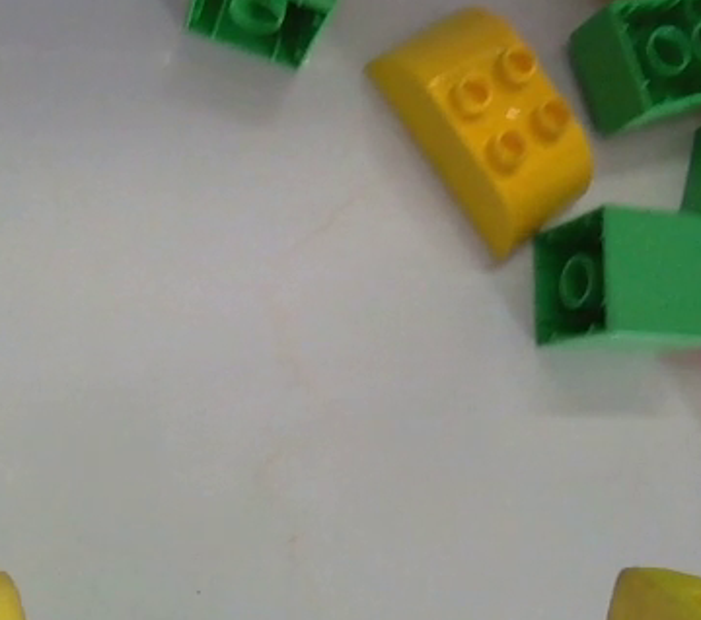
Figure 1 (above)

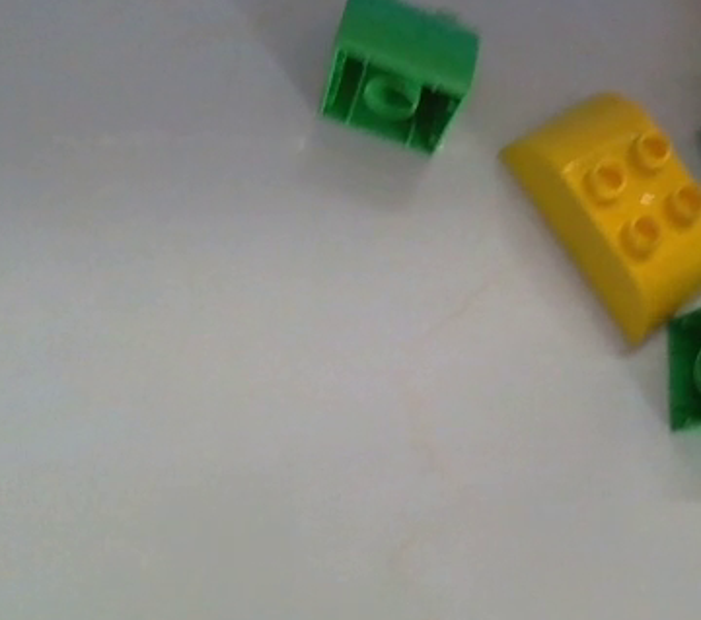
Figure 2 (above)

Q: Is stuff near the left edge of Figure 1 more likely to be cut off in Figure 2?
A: no
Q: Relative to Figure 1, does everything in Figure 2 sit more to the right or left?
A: right
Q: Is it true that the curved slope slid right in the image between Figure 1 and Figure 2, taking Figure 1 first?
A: yes
